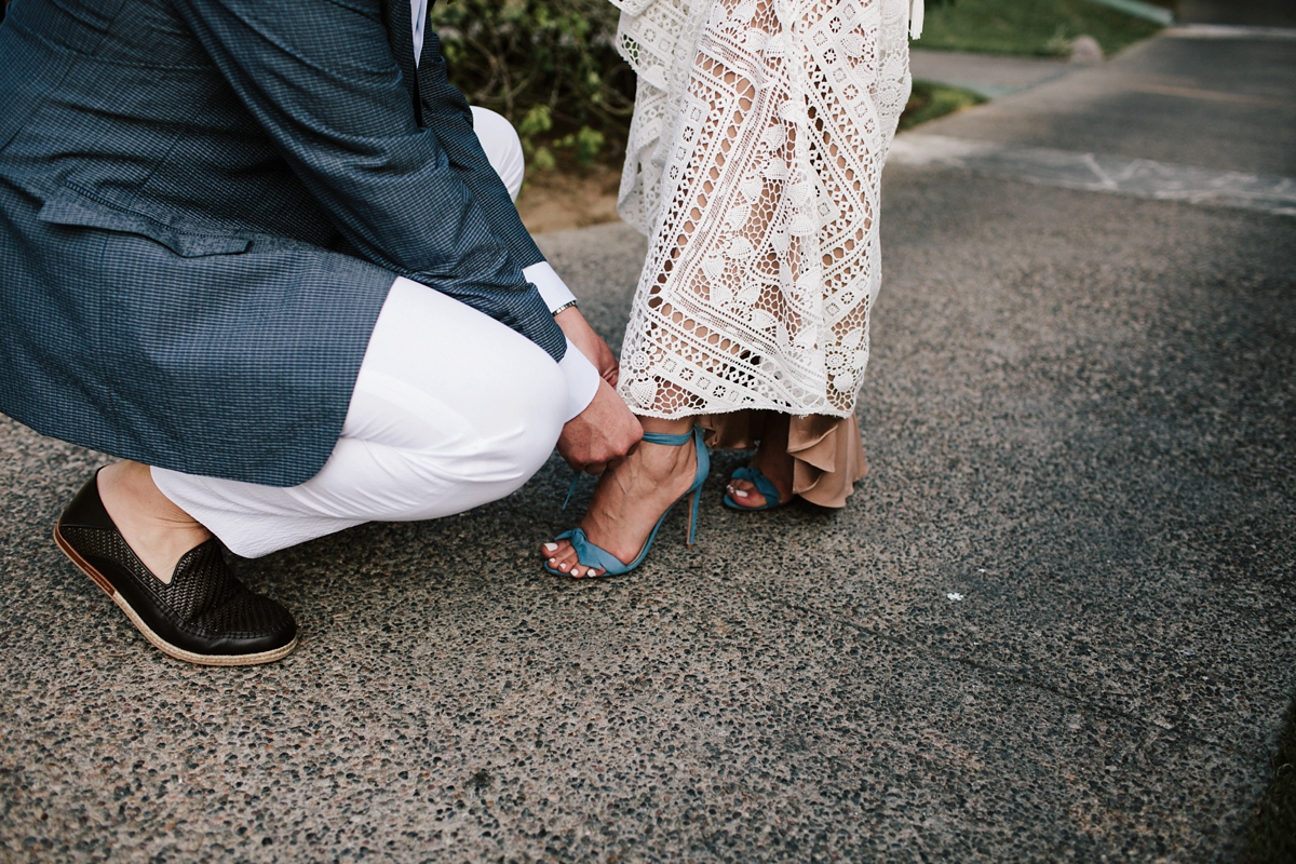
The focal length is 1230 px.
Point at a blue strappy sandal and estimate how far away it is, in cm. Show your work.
Location: (611, 559)
Edges: (556, 576), (705, 450)
Apparent size = sqrt((705 - 556)**2 + (576 - 450)**2) = 195 px
True size ~ 22.7 cm
Depth = focal length * true size / apparent size = 1230 * 22.7 / 195 = 143.2 cm
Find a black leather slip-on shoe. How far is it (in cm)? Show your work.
Location: (181, 603)
Edges: (57, 525), (285, 655)
Apparent size = sqrt((285 - 57)**2 + (655 - 525)**2) = 262 px
True size ~ 27.1 cm
Depth = focal length * true size / apparent size = 1230 * 27.1 / 262 = 127.2 cm
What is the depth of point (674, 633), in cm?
136.9
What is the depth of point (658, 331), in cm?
139.4
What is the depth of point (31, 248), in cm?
110.5
